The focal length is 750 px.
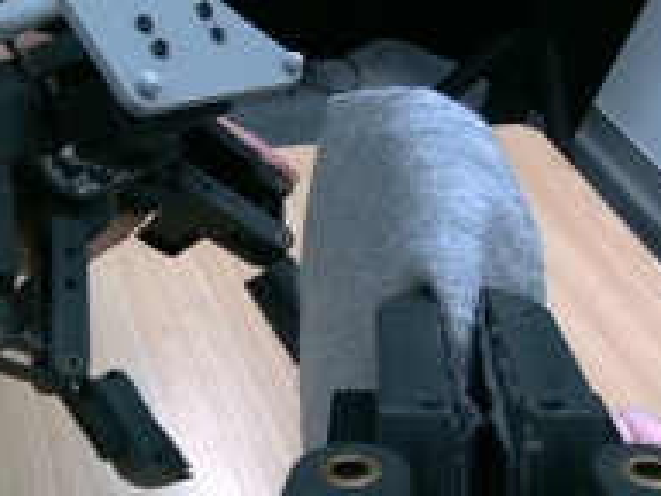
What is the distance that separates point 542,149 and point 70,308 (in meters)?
0.565

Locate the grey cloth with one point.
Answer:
[407,218]

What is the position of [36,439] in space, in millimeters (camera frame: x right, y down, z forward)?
(-156, 102, 406)

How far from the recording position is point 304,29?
1.700 meters

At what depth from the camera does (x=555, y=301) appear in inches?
21.66

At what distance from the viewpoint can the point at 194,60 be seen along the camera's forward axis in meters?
0.204

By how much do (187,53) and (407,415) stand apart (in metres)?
0.151

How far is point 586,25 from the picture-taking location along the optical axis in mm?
1510

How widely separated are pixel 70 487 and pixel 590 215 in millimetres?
464

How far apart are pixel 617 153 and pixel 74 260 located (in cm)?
175.6

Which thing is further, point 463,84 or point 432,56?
point 432,56

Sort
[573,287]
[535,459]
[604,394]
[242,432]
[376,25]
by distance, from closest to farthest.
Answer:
[535,459] → [242,432] → [604,394] → [573,287] → [376,25]

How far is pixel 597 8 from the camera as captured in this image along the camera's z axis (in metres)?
1.474

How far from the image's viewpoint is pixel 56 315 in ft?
0.714

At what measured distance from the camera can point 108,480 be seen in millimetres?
394

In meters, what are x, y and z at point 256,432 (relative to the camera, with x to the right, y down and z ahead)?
(-0.042, 0.106, 0.429)

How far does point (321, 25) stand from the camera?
1715 mm

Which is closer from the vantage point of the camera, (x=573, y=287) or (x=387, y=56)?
(x=573, y=287)
